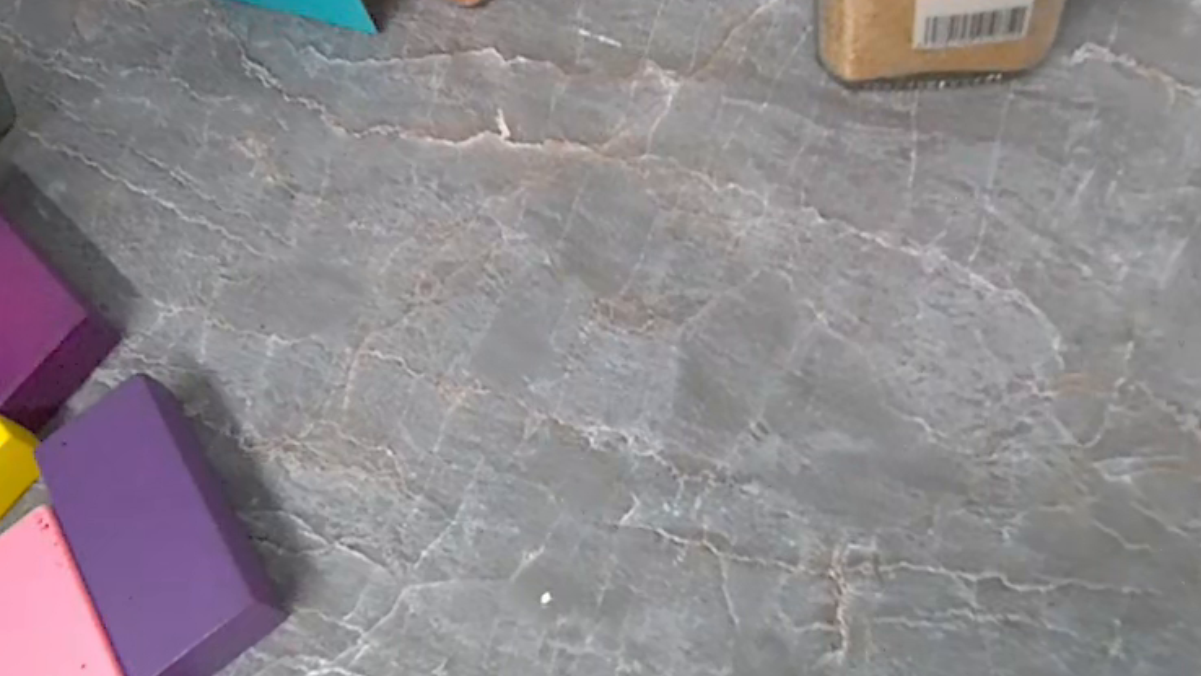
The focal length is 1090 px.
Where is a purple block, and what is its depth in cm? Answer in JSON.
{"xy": [186, 603], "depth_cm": 21.9}
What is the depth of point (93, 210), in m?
0.27
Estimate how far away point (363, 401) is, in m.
0.24
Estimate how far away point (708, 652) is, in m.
0.21
